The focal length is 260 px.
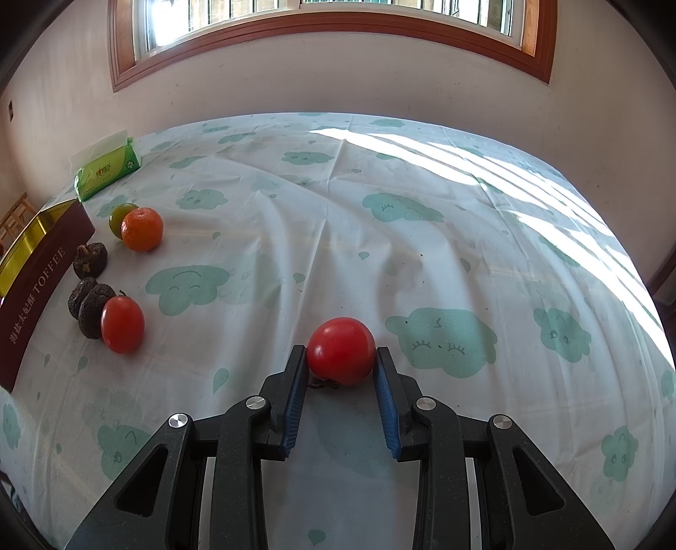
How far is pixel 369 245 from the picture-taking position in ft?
0.596

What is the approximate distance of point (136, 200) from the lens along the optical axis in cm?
24.2

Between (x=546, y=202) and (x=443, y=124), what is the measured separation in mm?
478

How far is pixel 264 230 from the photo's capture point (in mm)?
193

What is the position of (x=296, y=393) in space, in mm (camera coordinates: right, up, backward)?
(-16, -39, -88)

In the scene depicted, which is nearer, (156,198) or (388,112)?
(156,198)

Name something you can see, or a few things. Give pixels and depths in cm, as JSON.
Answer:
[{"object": "red tomato", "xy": [123, 324], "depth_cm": 10.9}]

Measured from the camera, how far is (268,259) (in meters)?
0.172

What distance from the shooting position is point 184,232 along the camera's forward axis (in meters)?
0.196

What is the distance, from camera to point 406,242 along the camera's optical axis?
0.185 m

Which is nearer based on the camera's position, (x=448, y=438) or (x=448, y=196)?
(x=448, y=438)

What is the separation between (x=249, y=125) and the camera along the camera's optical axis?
1.350ft

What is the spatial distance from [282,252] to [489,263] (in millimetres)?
156

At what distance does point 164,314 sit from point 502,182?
401mm

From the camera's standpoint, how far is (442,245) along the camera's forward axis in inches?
7.17

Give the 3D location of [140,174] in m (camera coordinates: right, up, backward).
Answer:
(-0.318, 0.179, -0.299)

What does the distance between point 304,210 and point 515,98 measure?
0.771 m

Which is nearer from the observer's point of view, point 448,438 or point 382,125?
point 448,438
